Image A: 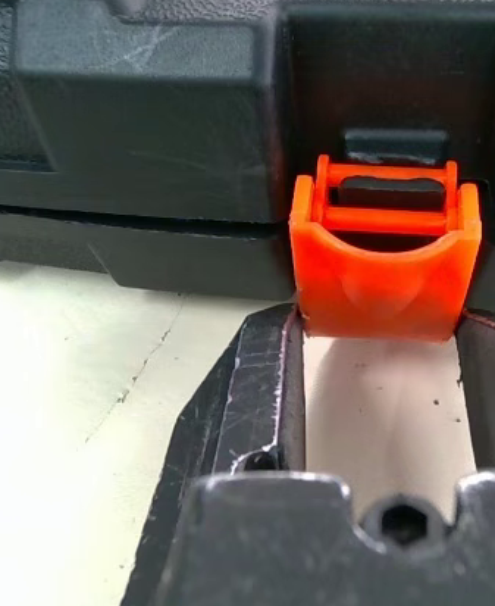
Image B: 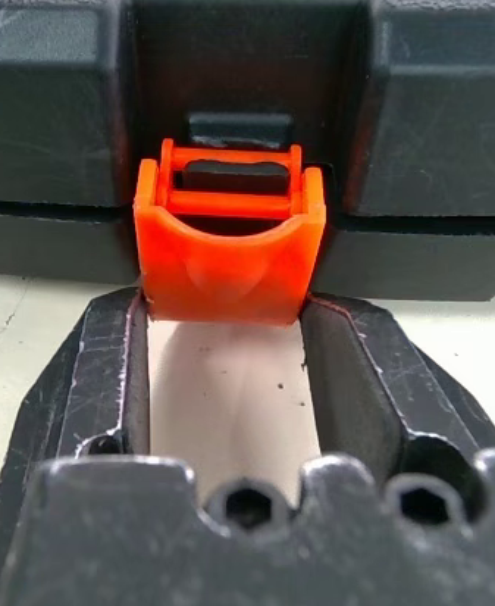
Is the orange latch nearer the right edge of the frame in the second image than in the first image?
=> no
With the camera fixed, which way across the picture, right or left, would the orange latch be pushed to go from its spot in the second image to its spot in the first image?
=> right
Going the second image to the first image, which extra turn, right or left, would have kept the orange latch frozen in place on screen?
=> right
